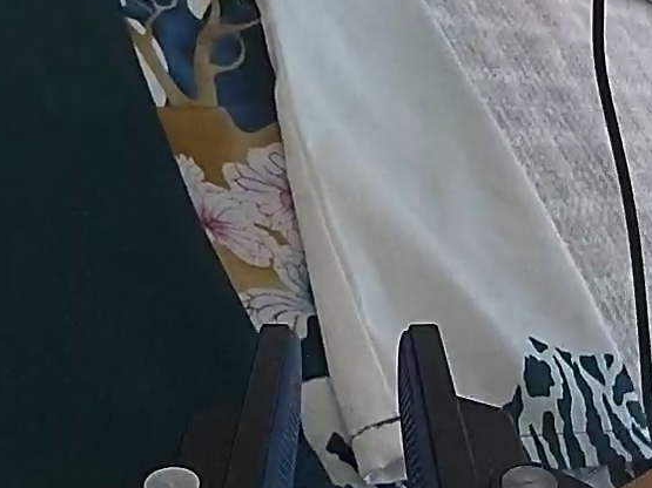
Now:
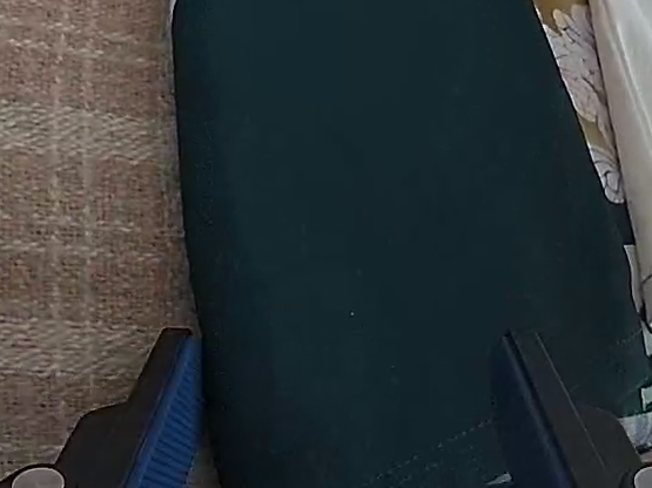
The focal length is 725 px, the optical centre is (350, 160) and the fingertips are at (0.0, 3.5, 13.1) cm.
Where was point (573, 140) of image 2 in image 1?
[219, 297]
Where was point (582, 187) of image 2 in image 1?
[228, 342]
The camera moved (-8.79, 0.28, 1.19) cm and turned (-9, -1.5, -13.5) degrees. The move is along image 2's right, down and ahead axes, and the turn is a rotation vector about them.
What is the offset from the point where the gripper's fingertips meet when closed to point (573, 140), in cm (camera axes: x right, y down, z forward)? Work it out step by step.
Same point in image 1: (219, 297)
Lens distortion: small
With the camera's turn undone = (219, 297) rotated by (9, 1.5, 13.5) degrees = (225, 151)
Disparity in x = 225 − 573 = -348 px
Pixels from centre = 225 − 350 = -125 px
Depth = (focal length × move right − pixels from centre × move ahead) / disparity = (725 × (-8.79) − (-125) × 1.19) / (-348) = (-6372.75 − (-148.75)) / (-348) = -6224 / (-348) = 17.9 cm
Right of the camera ≈ 5.7 cm
Down from the camera ≈ -0.5 cm
From the fingertips = (right, down, depth) − fingertips = (5.7, -0.5, 17.9) − (0.0, 3.5, 13.1) = (5.7, -4.0, 4.8) cm
If I closed now, would that point be between the fingertips? no
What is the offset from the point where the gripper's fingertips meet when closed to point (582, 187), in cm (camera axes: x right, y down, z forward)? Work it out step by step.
Same point in image 1: (228, 342)
Lens distortion: small
With the camera's turn undone = (228, 342) rotated by (9, 1.5, 13.5) degrees = (225, 195)
Disparity in x = 225 − 582 = -357 px
Pixels from centre = 225 − 350 = -125 px
Depth = (focal length × move right − pixels from centre × move ahead) / disparity = (725 × (-8.79) − (-125) × 1.19) / (-357) = (-6372.75 − (-148.75)) / (-357) = -6224 / (-357) = 17.4 cm
Right of the camera ≈ 5.8 cm
Down from the camera ≈ 0.7 cm
From the fingertips = (right, down, depth) − fingertips = (5.8, 0.7, 17.4) − (0.0, 3.5, 13.1) = (5.8, -2.8, 4.3) cm
If I closed now, would that point be between the fingertips? no
